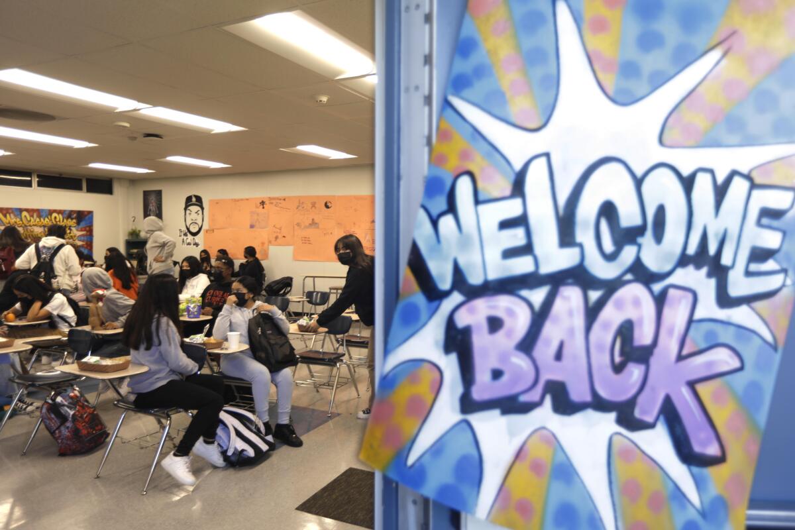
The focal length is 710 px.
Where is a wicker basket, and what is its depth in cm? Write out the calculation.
Position in the image: (105, 365)
Edges: (77, 366), (128, 363)
Size in pixels = √((128 − 77)² + (366 − 363)²) = 51 px
Actual size ≈ 32.3 cm
Distance from the camera = focal length × actual size / size in pixels = 710 × 32.3 / 51 = 449.7 cm
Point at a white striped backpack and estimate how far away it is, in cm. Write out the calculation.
Position in the image: (242, 438)
Edges: (223, 407), (258, 462)
Size in pixels = √((258 − 223)² + (462 − 407)²) = 65 px
Actual size ≈ 43.3 cm
Distance from the camera = focal length × actual size / size in pixels = 710 × 43.3 / 65 = 473.0 cm
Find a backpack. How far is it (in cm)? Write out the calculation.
Position in the image: (73, 423)
Edges: (51, 395), (94, 448)
Size in pixels = √((94 − 51)² + (448 − 395)²) = 68 px
Actual size ≈ 46.3 cm
Distance from the camera = focal length × actual size / size in pixels = 710 × 46.3 / 68 = 483.4 cm
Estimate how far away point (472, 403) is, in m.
2.424
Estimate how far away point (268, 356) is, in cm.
515.9
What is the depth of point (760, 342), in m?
2.334
